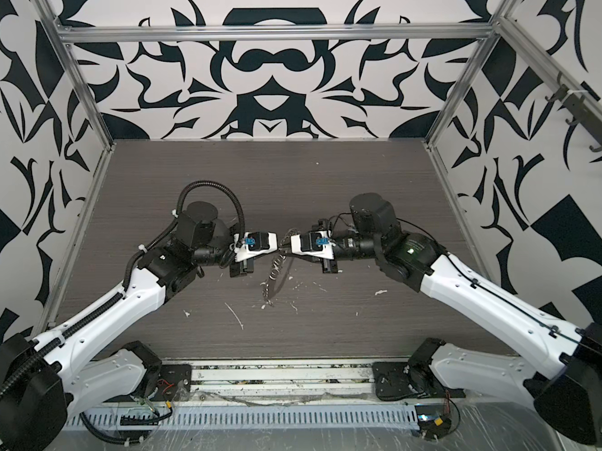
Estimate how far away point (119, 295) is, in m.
0.50
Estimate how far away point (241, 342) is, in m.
0.82
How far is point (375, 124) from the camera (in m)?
1.24
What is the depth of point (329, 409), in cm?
72.7
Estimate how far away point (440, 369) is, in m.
0.62
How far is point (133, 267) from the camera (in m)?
0.56
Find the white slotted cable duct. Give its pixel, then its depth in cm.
(248, 417), 71.7 cm
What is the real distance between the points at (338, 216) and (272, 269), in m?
0.19
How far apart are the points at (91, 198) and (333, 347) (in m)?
0.86
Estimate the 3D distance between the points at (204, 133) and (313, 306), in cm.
70.7
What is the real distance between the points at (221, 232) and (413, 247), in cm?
31.8
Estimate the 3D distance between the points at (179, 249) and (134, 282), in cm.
9.9
